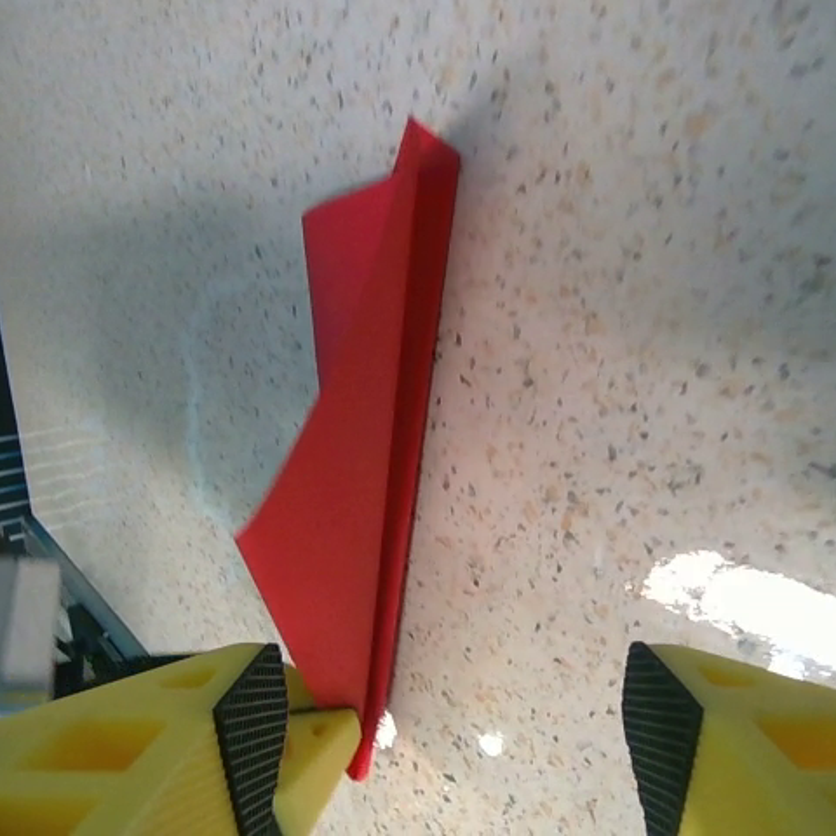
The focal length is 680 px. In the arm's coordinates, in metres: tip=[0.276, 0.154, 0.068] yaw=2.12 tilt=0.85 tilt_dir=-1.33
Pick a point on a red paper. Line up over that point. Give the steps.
Red paper: at (324, 544)
Going straight down, the gripper lands at: (686, 550)
Gap right in the picture ≈ -0.086 m
Gap up in the picture ≈ -0.016 m
Picture right, in the arm's axes = (cos(yaw), sin(yaw)) = (cos(2.12), sin(2.12)) = (-0.522, 0.853)
Picture up, in the arm's axes = (-sin(yaw), cos(yaw)) = (-0.853, -0.522)
Move = gap right × picture right + gap up × picture up = -0.086 × (-0.522, 0.853) + (-0.016) × (-0.853, -0.522) = (0.059, -0.065) m
New position = tip + move = (0.276, 0.154) + (0.059, -0.065) = (0.335, 0.089) m
Length of the move = √(0.059² + (-0.065)²) = 0.088 m
Lined up to begin with (within 0.02 m)? 0.088 ≥ 0.02, so no
